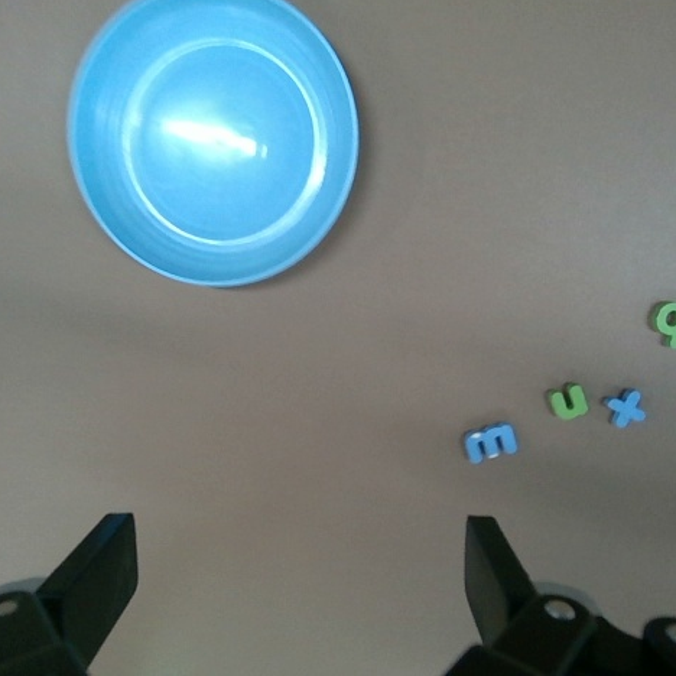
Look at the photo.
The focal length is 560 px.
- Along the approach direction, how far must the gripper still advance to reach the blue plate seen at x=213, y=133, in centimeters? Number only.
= 25
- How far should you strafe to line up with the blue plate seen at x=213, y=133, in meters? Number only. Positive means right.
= -0.08
